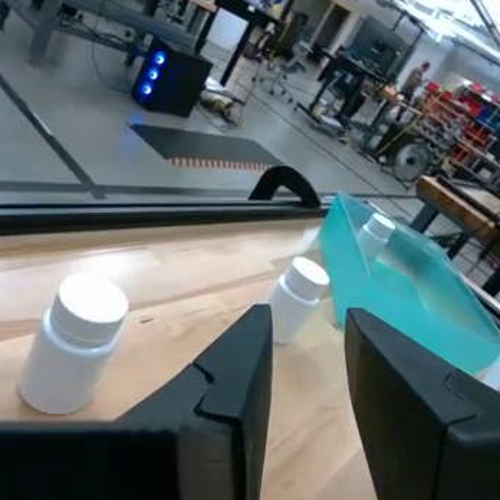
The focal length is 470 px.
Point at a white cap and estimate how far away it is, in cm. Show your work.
Pixel: (91, 302)
Endpoints: (58, 294), (121, 322)
Size in the image = √((121 - 58)² + (322 - 294)²) = 69 px
True size ≈ 3.3 cm
Distance from the camera = focal length × true size / size in the image = 470 × 3.3 / 69 = 22.5 cm
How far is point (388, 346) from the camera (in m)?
0.083
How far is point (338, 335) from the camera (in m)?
0.483
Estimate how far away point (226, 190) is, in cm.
311.2
